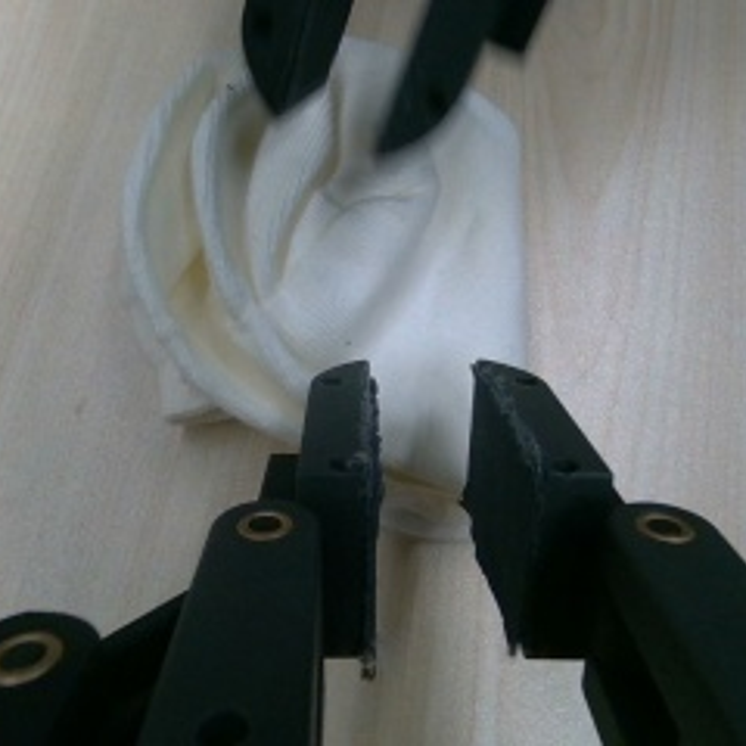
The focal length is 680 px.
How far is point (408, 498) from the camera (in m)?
0.116
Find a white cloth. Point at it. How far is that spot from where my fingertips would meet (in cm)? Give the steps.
Where the fingertips would meet: pixel (421, 418), depth ≈ 11.4 cm
White cloth: pixel (321, 256), depth ≈ 12.5 cm
Ahead = object depth − fingertip depth = 12.5 − 11.4 = 1.1 cm
Right of the fingertips ≈ -1.7 cm
Down from the fingertips ≈ -2.9 cm
Distance = √(ahead² + right² + down²) = √(1.1² + (-1.7)² + (-2.9)²) = 3.5 cm
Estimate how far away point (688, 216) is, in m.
0.159
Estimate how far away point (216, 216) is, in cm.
12.3
